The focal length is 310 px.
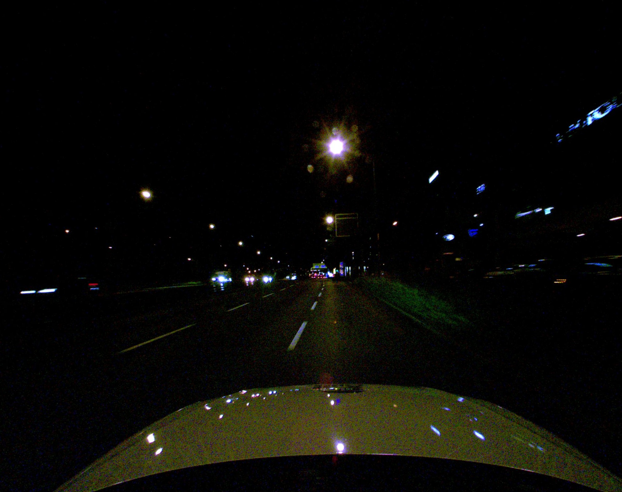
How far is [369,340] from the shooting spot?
21.2ft

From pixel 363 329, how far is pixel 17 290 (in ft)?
133

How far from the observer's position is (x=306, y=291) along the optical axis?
896 inches

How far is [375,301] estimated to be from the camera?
14318mm

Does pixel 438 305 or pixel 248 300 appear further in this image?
pixel 248 300

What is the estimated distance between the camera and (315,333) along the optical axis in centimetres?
738

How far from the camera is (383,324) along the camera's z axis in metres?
8.29

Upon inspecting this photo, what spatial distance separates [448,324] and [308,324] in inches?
145

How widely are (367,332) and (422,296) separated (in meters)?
3.43

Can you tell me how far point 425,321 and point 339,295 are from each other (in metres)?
10.5

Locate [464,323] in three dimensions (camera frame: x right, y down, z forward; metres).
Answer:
(3.28, 1.64, 6.28)

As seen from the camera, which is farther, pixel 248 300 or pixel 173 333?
pixel 248 300

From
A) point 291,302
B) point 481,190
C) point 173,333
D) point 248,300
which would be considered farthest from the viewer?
point 248,300

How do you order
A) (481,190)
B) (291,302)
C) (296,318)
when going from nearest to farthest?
(481,190) → (296,318) → (291,302)

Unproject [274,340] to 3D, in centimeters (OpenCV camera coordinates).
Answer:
(-81, 207, 681)

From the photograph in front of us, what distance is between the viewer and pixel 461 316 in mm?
6227

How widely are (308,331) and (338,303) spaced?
6.63 metres

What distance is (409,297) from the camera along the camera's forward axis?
34.5ft

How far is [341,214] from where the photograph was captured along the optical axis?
32969mm

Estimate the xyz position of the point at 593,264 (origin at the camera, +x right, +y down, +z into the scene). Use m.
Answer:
(11.15, 0.71, 11.32)

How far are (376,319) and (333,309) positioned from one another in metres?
2.91

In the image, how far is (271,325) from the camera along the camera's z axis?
8.42 meters

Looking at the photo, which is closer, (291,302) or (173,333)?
(173,333)
